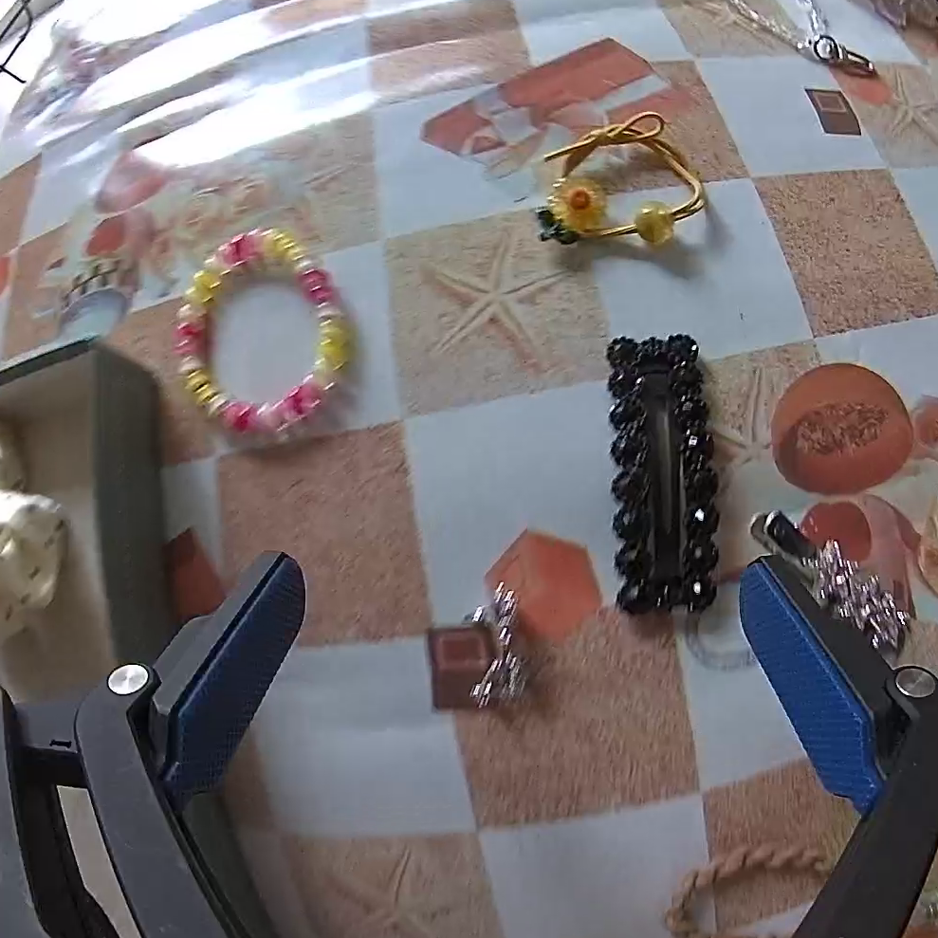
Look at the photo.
Operator: Tell me how wide the black beaded hair clip at 662,449 is.
Robot: 2.9 cm
